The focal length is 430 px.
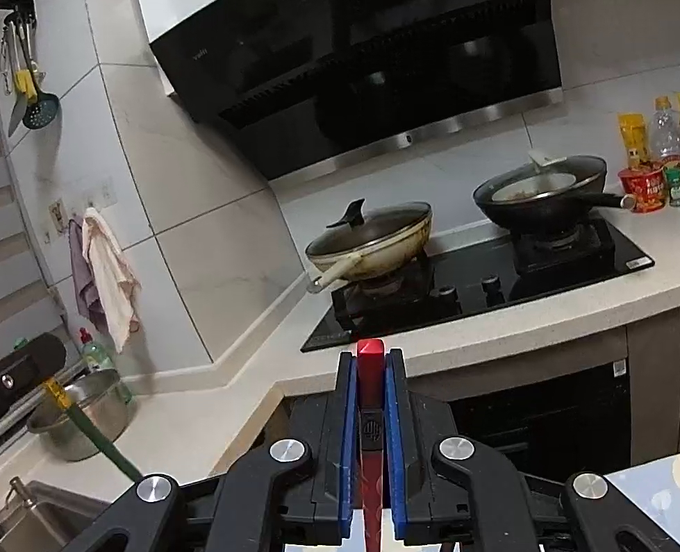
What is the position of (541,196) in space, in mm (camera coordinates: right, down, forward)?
(390, -154, 764)

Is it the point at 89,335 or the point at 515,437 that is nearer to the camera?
the point at 515,437

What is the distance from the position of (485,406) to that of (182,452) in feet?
1.85

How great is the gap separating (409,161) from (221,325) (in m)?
0.69

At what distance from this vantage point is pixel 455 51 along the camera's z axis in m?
0.90

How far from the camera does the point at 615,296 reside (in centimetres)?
62.9

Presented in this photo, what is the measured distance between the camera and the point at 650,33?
84.4 cm

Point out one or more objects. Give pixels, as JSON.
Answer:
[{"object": "red chopstick", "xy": [370, 460]}]

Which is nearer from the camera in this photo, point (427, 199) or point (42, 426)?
point (42, 426)

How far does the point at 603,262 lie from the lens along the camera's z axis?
74.6 centimetres

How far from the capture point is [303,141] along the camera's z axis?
3.759 feet

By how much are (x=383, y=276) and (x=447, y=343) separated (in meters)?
0.35

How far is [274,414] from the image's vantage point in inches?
32.38

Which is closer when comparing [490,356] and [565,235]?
[490,356]

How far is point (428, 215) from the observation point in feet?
3.17

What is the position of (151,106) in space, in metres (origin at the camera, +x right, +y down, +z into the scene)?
(-0.442, -0.383, 0.872)

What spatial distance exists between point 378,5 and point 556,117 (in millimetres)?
603

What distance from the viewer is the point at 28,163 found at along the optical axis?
0.88 meters
